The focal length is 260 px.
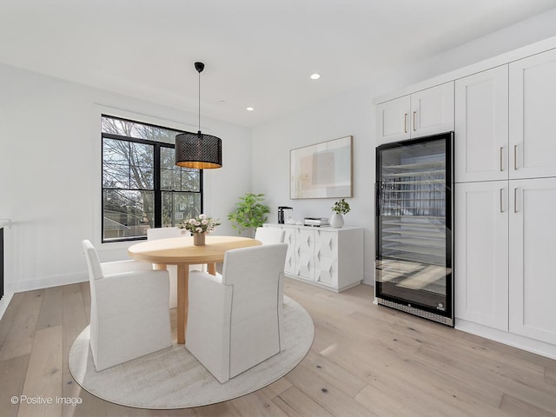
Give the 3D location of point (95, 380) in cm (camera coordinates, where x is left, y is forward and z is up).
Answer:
(110, 159, -104)

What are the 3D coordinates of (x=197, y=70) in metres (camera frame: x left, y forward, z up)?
(0.96, 3.14, 1.64)

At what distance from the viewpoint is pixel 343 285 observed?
330 centimetres

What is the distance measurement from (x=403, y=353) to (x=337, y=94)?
3.35 meters

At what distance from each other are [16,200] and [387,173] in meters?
4.31

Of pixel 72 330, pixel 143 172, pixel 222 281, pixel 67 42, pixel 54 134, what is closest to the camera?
pixel 222 281

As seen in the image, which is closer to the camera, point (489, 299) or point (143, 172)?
point (489, 299)

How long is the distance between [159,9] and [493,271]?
11.4 feet

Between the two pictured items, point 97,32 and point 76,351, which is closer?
point 76,351

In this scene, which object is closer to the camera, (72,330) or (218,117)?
(72,330)

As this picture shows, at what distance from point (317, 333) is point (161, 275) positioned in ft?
4.40

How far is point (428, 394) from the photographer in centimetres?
150

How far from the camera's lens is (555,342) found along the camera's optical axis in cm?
184

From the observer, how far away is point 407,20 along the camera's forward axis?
2.33m

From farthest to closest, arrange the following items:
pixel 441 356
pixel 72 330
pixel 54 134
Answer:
pixel 54 134, pixel 72 330, pixel 441 356

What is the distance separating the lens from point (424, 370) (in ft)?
5.65

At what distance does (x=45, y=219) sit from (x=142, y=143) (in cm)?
164

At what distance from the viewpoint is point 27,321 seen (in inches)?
94.2

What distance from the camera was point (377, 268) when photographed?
283cm

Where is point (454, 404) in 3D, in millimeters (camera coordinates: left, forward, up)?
(-958, 1428, -1062)

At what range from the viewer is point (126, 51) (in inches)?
109

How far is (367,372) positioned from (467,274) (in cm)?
128

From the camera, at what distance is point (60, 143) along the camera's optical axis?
11.3ft
